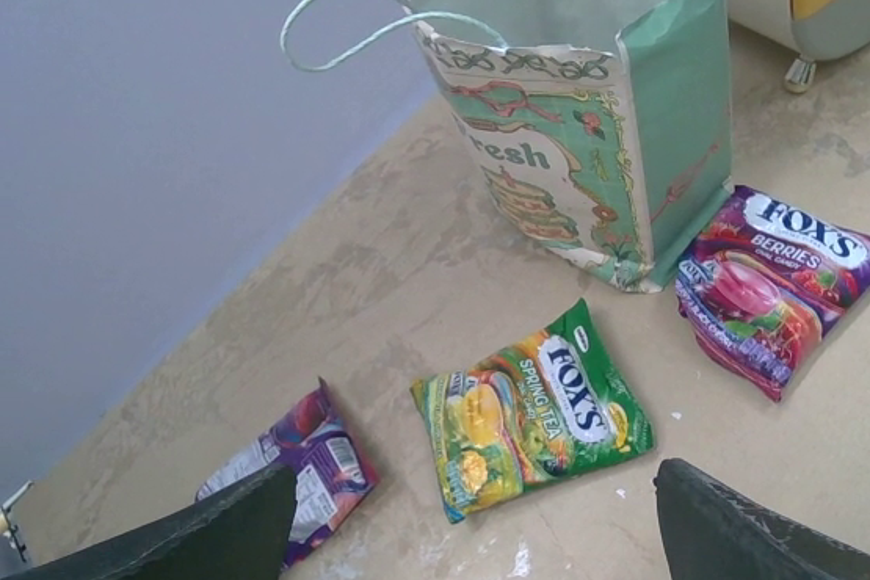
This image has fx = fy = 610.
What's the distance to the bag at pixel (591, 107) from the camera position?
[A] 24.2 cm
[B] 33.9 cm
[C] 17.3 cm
[B]
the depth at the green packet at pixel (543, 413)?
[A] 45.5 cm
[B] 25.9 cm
[A]
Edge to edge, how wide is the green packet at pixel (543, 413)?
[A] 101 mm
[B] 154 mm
[B]
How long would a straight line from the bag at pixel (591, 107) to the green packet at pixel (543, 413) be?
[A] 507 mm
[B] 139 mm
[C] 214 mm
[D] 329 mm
[C]
